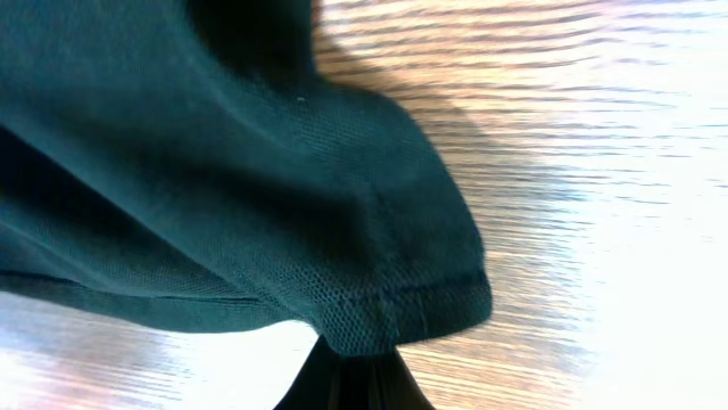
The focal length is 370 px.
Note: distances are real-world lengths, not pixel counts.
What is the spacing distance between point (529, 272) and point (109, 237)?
0.141 m

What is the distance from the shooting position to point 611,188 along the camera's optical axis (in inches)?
3.57

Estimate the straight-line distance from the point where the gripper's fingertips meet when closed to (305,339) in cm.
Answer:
5.8

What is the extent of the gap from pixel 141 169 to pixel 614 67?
0.128 meters

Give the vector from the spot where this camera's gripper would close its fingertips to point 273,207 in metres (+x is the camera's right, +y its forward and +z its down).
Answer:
(-0.024, 0.010, -0.034)

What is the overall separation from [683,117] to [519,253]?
4.9cm

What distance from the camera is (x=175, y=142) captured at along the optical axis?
0.353 feet

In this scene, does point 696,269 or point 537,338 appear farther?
point 537,338

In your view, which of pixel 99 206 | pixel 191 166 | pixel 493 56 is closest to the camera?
pixel 493 56

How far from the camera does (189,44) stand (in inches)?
3.51

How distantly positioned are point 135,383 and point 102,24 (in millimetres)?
180

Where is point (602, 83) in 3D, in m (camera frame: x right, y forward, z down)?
(0.053, 0.080, -0.026)

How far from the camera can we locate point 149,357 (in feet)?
0.579

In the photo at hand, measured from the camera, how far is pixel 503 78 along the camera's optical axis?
0.084 m

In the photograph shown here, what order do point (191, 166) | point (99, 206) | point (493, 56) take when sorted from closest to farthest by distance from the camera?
point (493, 56), point (191, 166), point (99, 206)

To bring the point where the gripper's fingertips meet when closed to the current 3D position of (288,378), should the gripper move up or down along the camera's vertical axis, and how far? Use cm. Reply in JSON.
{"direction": "down", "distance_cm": 4.1}

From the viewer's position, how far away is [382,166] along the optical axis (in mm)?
94

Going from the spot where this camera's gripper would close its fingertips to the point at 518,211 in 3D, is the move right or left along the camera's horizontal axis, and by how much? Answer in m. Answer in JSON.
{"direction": "right", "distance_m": 0.043}

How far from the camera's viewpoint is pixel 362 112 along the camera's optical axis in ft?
0.288

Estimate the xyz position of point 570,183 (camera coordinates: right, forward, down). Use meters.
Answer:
(0.053, 0.092, -0.005)

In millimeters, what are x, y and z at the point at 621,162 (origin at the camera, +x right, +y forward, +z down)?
(62, 87, -10)

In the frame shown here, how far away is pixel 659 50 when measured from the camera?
75 mm

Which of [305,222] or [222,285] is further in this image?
[222,285]

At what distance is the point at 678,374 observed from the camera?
11.4cm

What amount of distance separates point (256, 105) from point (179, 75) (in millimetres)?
24

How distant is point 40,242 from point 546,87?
175 mm

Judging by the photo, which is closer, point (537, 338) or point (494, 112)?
point (494, 112)
